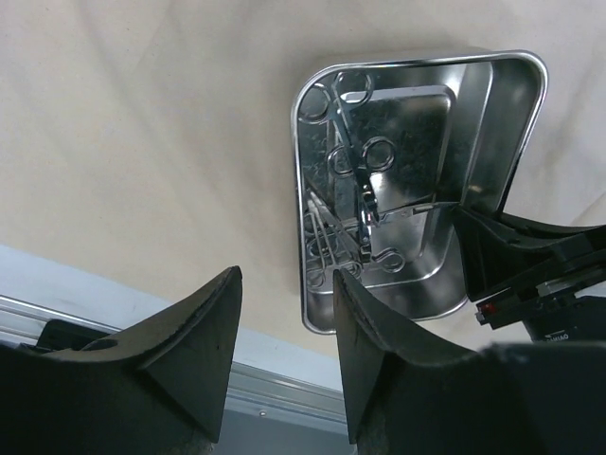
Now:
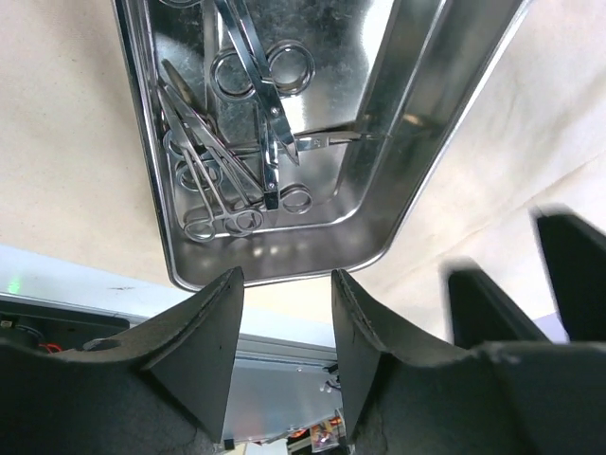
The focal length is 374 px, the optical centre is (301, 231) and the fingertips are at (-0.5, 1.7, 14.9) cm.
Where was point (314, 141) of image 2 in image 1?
[402, 213]
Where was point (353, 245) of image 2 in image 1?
[441, 297]
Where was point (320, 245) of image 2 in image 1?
[414, 297]
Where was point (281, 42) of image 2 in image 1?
[373, 138]
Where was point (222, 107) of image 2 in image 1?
[338, 198]
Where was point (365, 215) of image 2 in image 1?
[448, 271]
